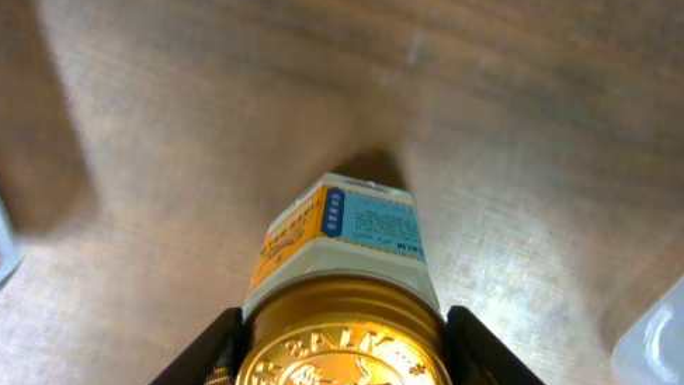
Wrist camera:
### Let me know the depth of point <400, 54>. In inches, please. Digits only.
4.1

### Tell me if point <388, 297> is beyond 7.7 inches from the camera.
no

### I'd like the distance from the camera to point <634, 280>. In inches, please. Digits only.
5.1

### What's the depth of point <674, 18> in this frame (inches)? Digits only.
3.8

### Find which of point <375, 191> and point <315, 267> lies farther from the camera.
point <375, 191>

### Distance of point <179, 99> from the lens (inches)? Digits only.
4.4

